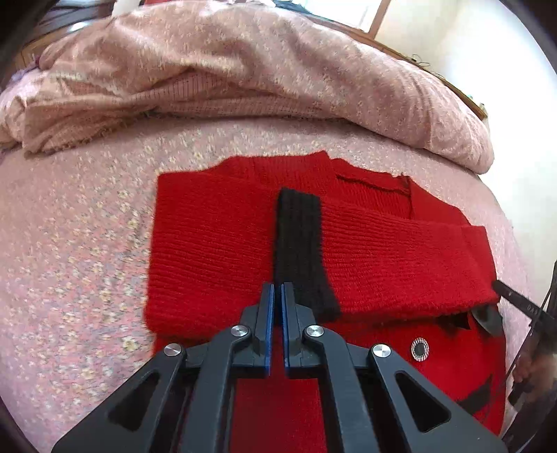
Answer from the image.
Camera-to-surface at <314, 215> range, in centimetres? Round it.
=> 18
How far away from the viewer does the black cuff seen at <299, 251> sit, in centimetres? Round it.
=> 15
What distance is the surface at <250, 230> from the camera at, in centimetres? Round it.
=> 16
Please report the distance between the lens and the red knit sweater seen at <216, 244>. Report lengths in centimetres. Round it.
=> 15
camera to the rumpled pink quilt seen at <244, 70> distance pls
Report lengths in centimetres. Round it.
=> 21
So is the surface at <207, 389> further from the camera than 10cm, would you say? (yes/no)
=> No
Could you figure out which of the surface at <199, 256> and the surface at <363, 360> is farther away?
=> surface at <199, 256>
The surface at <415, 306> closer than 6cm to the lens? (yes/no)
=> No
